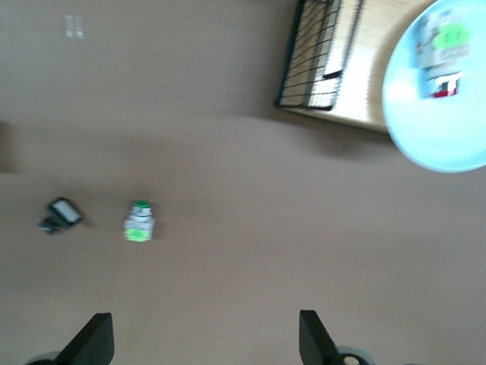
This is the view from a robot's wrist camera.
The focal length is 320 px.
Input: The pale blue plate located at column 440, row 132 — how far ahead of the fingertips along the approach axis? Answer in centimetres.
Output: 20.4
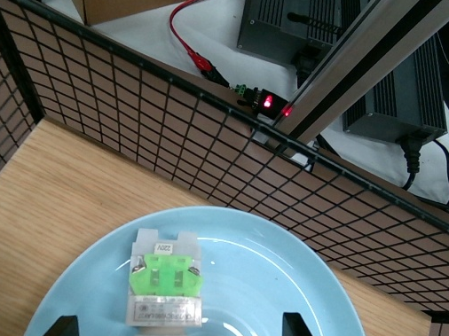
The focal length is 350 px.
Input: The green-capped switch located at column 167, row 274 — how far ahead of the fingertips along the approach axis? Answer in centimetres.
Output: 0.9
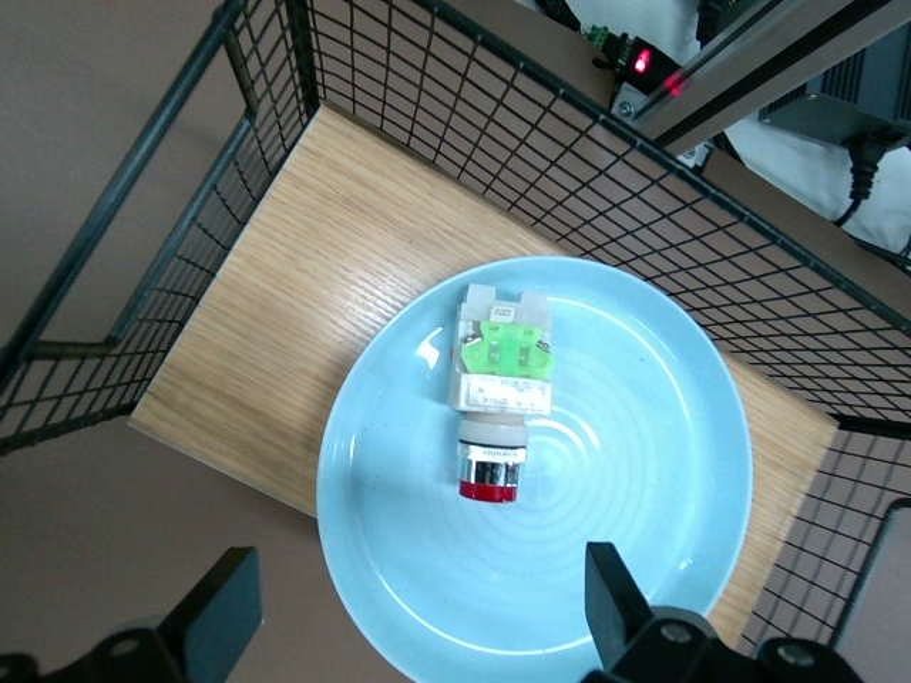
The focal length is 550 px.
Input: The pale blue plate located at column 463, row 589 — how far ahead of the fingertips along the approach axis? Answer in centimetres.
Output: 6.4
